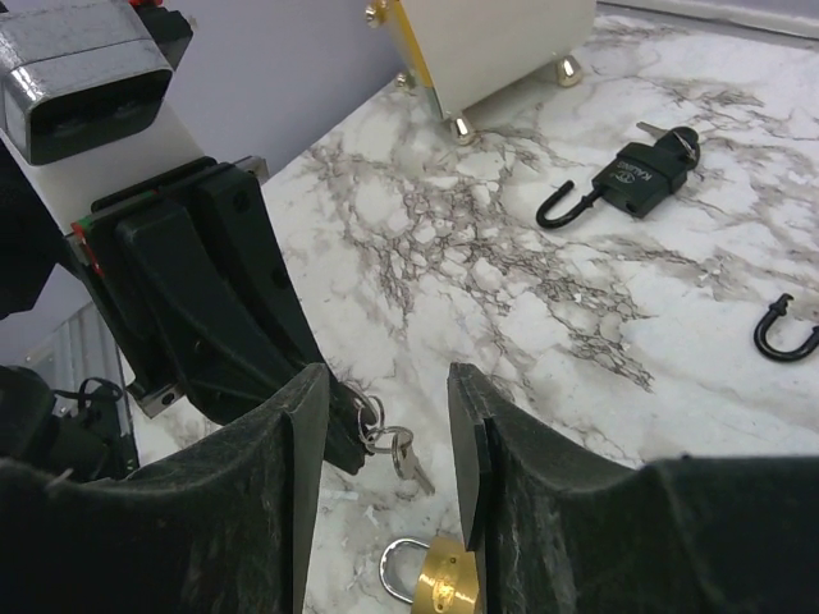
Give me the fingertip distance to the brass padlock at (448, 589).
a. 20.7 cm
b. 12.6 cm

a. 20.7 cm

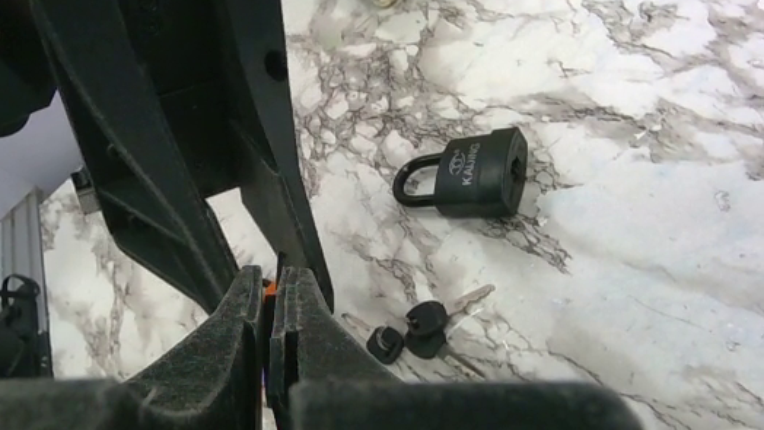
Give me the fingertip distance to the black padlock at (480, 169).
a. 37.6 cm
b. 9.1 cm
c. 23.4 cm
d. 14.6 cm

c. 23.4 cm

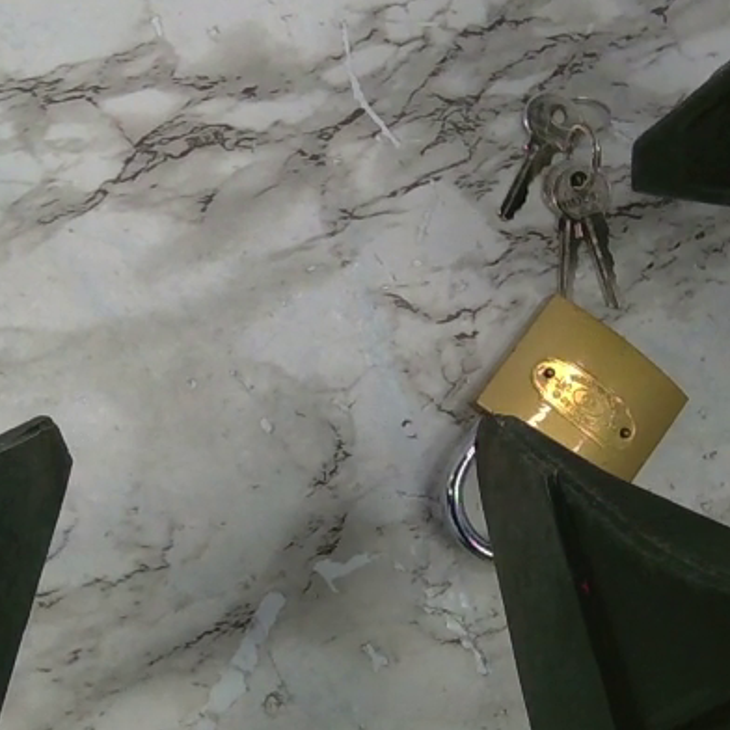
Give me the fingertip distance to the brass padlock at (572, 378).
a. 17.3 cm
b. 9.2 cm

b. 9.2 cm

